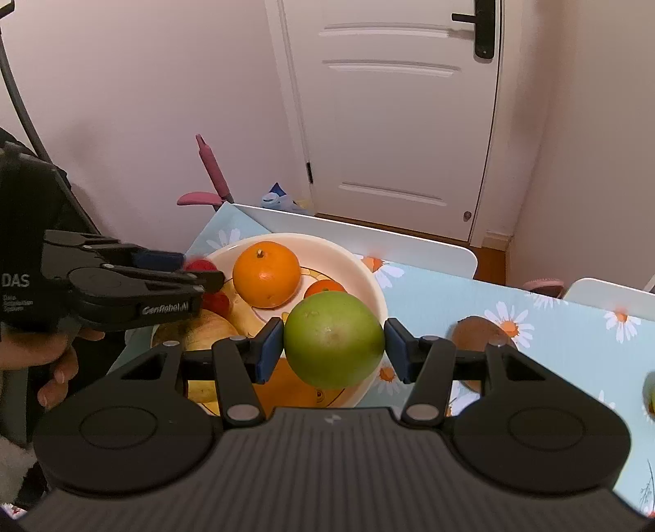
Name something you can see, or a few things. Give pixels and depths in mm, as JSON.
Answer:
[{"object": "green apple", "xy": [333, 340], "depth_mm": 119}, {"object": "brown kiwi", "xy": [475, 334], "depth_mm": 206}, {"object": "tablecloth", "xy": [552, 310], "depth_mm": 234}, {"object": "yellowish apple", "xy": [205, 332], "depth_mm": 189}]

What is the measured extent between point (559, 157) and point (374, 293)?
82.5cm

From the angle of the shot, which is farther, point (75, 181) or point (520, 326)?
point (75, 181)

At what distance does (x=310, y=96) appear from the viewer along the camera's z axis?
109.8 centimetres

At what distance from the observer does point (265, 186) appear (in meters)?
1.200

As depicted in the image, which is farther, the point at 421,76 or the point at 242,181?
the point at 242,181

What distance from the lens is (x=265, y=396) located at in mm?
172

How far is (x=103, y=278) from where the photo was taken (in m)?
0.131

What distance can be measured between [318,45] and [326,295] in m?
1.114

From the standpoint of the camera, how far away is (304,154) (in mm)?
1319

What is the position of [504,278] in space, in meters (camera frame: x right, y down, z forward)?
(0.749, 0.106, 1.165)

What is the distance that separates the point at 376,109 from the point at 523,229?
0.731 meters

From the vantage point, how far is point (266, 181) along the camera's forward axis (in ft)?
3.939

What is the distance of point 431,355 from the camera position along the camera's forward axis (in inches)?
3.36

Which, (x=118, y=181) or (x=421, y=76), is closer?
(x=118, y=181)

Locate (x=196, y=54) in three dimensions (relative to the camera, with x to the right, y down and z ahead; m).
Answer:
(-0.388, -0.573, 0.679)

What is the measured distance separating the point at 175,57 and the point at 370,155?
0.834 meters

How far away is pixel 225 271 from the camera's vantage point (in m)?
0.295
